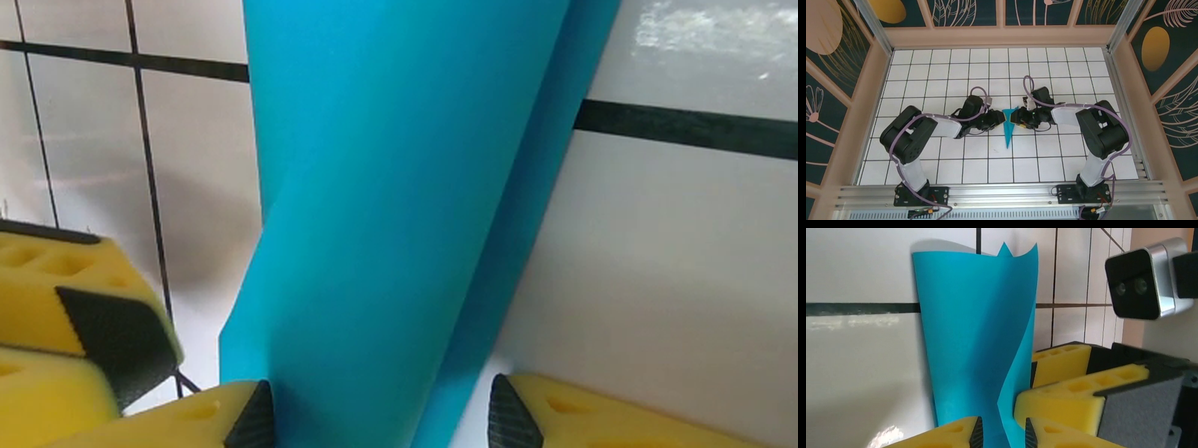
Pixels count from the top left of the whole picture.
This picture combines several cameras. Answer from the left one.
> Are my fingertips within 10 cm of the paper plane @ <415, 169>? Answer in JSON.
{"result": true}
